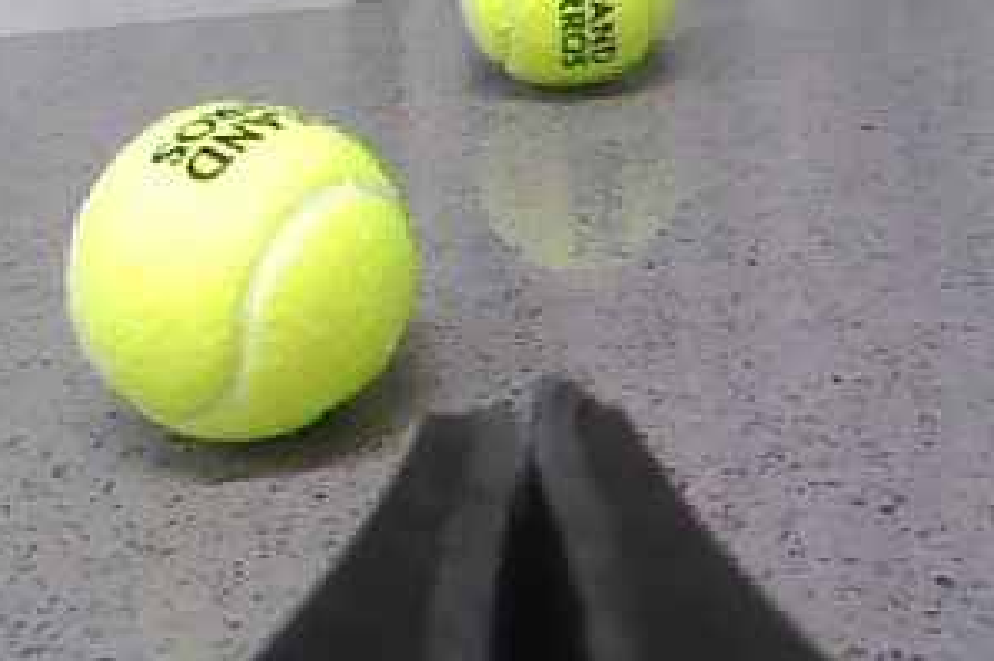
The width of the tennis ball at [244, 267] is 0.068 m.
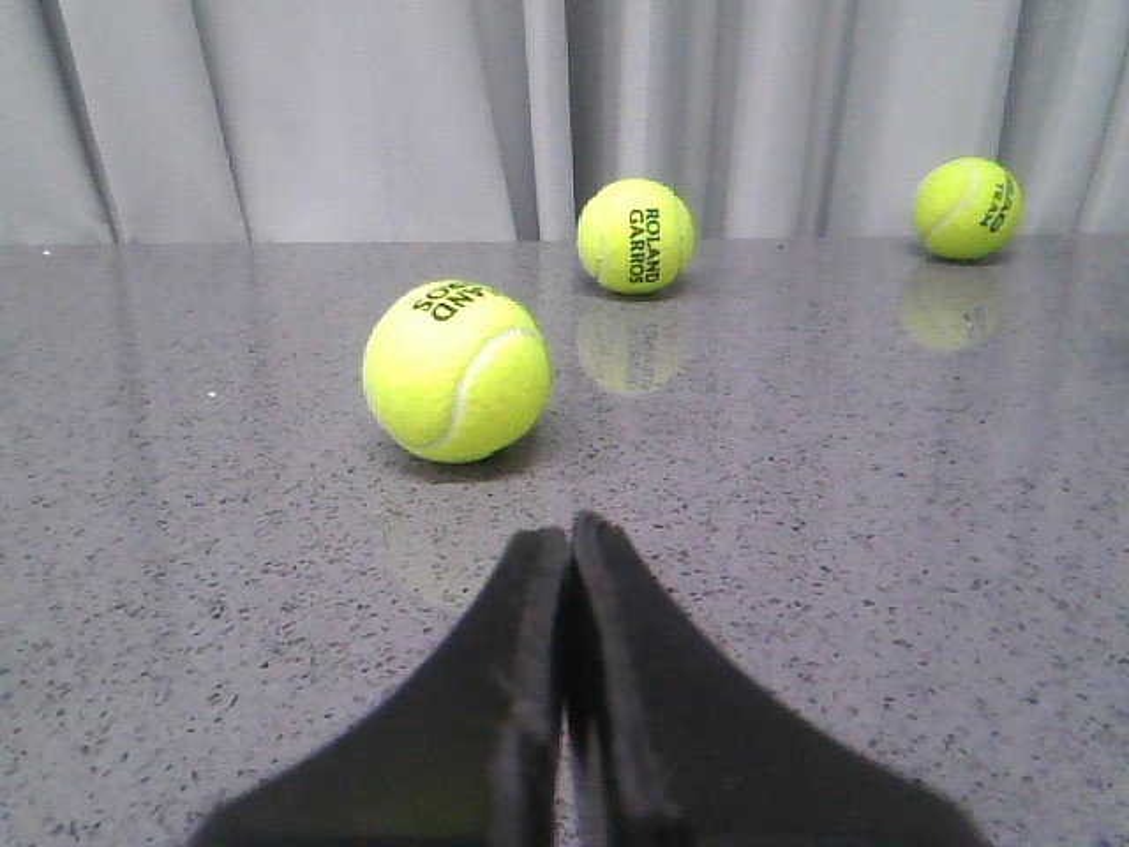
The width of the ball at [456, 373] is 0.067 m.
